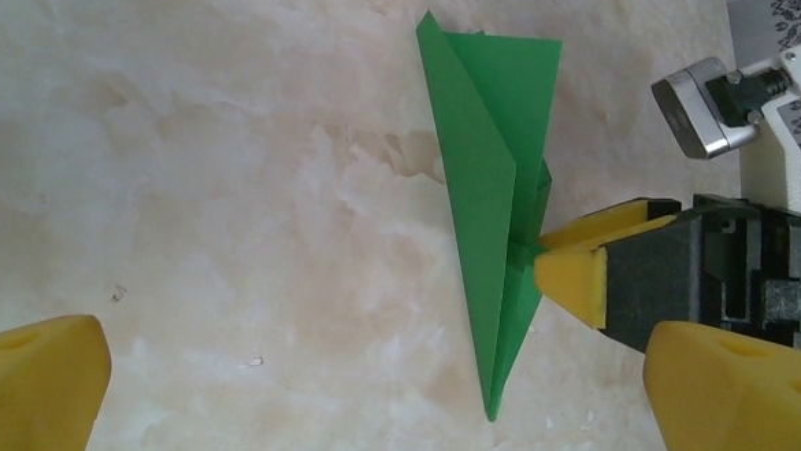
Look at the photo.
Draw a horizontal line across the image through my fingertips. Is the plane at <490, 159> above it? yes
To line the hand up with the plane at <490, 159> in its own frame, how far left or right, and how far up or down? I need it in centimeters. 5.5cm to the right, 4.6cm down
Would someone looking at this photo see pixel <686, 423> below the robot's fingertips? yes
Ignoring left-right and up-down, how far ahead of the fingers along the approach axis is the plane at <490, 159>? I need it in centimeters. 16.2cm
